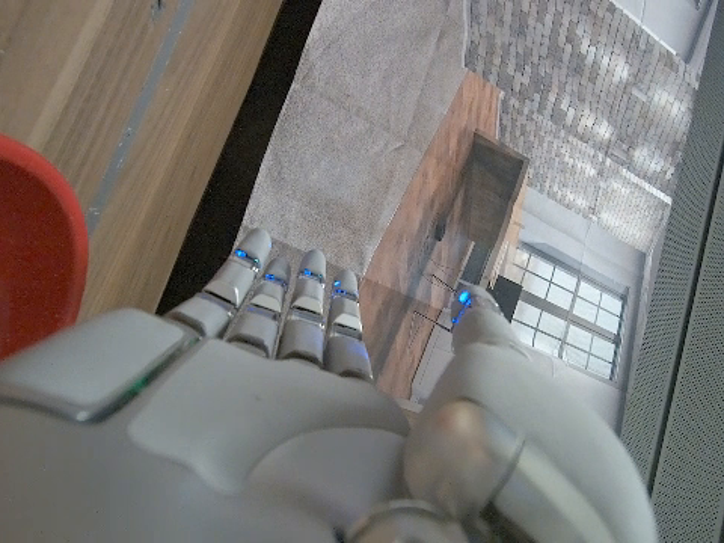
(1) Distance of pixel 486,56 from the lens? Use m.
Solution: Estimated at 0.608 meters.
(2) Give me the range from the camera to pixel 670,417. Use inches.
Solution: About 44.3 inches.
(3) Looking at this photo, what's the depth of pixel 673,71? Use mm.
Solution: Around 722 millimeters.
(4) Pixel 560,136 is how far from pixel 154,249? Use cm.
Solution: My estimate is 70.7 centimeters.
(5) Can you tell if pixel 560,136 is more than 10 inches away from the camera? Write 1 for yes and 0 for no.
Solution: 1
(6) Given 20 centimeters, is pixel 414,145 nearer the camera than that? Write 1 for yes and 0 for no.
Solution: 0
